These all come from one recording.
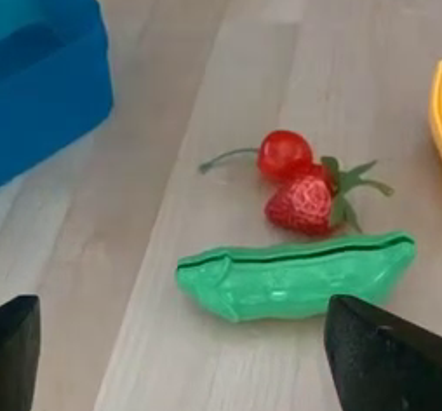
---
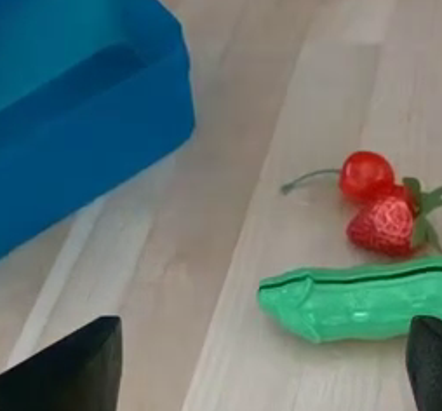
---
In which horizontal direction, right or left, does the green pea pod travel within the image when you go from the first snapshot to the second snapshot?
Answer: Right.
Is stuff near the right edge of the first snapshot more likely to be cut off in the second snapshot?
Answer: Yes.
